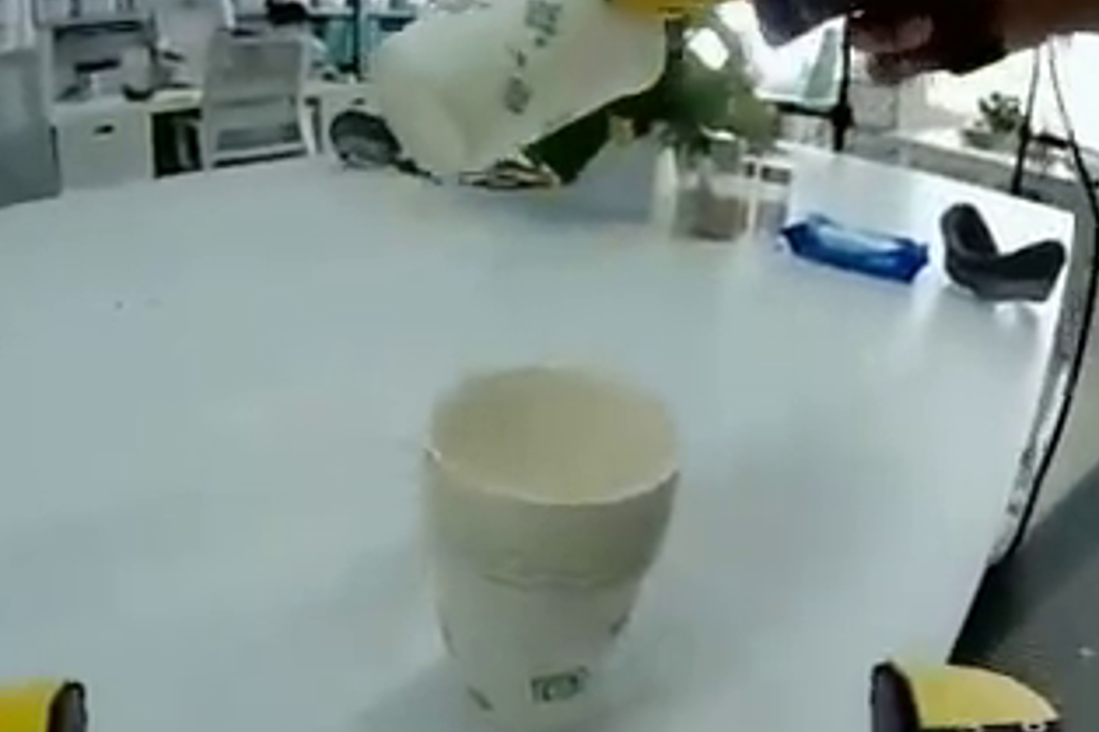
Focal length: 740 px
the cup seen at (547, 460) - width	6 centimetres
